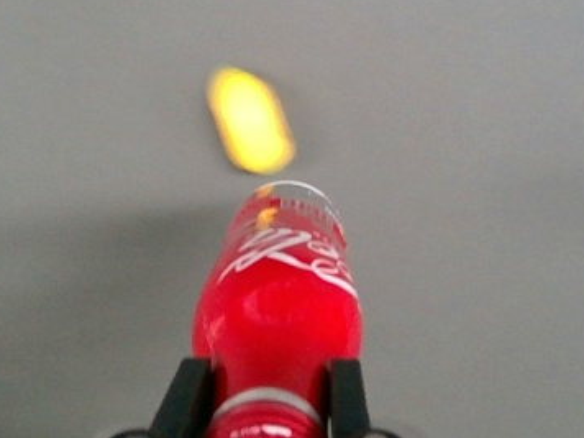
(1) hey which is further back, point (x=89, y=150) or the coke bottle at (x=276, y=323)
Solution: Point (x=89, y=150).
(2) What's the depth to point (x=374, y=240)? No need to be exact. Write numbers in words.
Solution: Fifty-eight centimetres.
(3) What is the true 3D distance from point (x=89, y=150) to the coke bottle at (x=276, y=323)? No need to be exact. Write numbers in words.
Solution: Forty-two centimetres.
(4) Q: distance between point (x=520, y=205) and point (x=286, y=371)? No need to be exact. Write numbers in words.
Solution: Forty-eight centimetres.
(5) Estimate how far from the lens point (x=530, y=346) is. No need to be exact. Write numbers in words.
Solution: Sixty-two centimetres.
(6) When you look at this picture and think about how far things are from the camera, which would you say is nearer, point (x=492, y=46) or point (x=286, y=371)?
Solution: Point (x=286, y=371).
